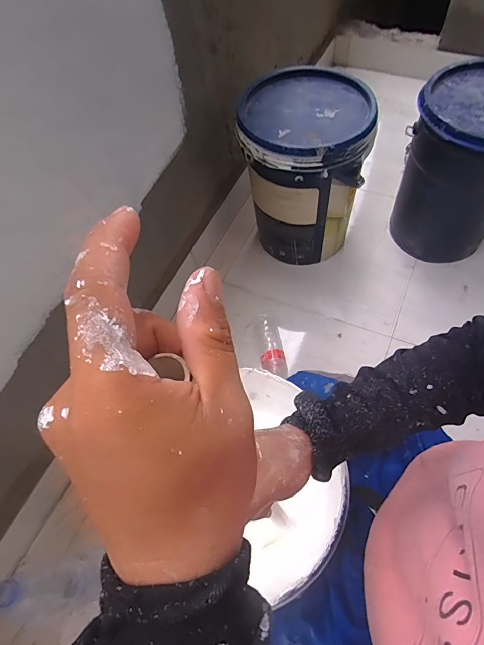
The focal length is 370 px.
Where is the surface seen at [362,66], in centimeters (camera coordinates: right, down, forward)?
(48.6, -102.2, 150.9)

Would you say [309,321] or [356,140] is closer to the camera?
[356,140]

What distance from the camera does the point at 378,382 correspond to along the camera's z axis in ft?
1.13

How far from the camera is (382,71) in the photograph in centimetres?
147.8

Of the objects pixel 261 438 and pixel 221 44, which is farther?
pixel 221 44

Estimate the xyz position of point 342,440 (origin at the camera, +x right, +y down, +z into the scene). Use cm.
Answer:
(8.8, 10.4, 30.8)

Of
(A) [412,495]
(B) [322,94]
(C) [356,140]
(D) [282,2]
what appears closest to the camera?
(A) [412,495]

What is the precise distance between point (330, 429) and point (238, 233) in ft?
2.83

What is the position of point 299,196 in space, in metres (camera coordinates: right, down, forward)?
(0.132, -0.284, 0.846)

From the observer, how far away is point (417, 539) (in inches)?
13.15

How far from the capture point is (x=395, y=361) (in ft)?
1.18

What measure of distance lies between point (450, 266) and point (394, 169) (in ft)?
1.35

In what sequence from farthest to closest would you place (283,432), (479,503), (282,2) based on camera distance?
1. (282,2)
2. (283,432)
3. (479,503)

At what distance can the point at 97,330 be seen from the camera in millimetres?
121

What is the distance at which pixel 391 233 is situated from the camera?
3.469 feet

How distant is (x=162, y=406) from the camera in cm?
11.9

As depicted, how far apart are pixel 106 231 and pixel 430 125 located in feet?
2.75

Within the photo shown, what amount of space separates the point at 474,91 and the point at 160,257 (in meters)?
0.79

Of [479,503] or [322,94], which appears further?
[322,94]

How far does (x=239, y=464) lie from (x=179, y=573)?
1.65 inches

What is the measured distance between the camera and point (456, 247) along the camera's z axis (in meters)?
0.95

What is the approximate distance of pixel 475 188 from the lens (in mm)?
782

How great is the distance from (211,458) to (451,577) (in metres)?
0.27
